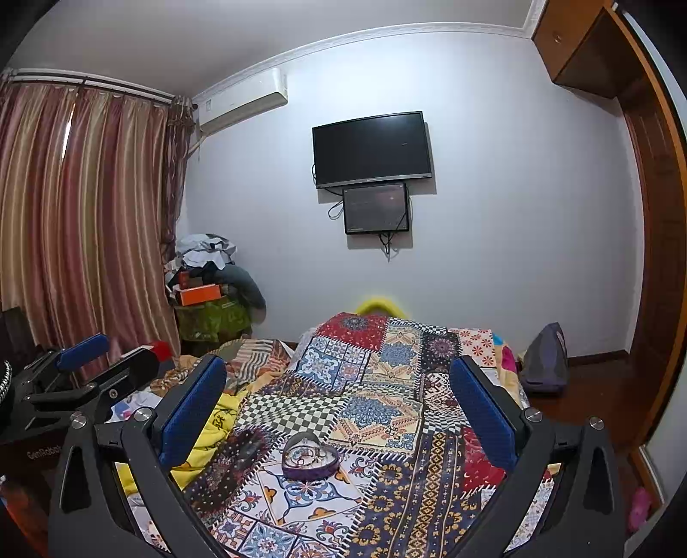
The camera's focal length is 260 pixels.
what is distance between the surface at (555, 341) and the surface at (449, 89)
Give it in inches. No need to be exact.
approx. 67 inches
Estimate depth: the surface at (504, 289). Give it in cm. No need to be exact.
approx. 140 centimetres
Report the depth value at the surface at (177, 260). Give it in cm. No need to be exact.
approx. 185 centimetres
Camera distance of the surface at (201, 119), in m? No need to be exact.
approx. 1.74 metres
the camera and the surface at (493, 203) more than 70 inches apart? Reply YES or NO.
NO
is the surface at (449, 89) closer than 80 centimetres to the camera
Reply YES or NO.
NO
